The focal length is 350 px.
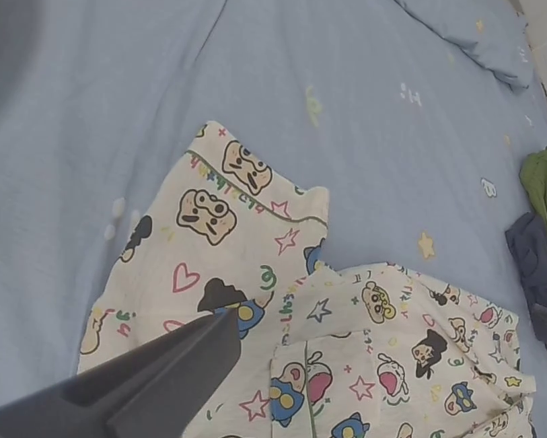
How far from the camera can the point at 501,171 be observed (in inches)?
22.92

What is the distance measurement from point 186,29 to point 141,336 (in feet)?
0.915

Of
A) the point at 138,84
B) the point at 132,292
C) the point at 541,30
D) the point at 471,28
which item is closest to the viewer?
the point at 132,292

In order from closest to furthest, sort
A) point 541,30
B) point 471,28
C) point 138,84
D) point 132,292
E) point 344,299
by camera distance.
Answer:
1. point 132,292
2. point 138,84
3. point 344,299
4. point 471,28
5. point 541,30

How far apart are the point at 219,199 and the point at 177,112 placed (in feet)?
0.283

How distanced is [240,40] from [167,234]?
8.75 inches

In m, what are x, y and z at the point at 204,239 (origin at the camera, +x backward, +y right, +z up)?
(-0.302, -0.056, -0.017)

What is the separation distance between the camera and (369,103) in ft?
1.445

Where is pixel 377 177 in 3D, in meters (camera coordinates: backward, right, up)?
(-0.415, 0.126, 0.050)

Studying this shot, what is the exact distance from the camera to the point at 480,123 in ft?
1.941

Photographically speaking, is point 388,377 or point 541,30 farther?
point 541,30

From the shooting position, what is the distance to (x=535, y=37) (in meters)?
1.004

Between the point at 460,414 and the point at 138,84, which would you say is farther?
the point at 460,414

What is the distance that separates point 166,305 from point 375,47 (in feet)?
1.484

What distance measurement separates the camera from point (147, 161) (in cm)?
29.4

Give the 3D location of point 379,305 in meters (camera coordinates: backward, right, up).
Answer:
(-0.366, 0.109, -0.095)

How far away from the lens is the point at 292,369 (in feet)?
0.999

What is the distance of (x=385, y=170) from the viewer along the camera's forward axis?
424mm

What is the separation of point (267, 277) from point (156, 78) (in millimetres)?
200

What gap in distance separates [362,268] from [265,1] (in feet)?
1.122

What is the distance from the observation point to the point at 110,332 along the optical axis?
23.8 cm

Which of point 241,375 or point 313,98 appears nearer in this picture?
point 241,375

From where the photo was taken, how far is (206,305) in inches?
10.89
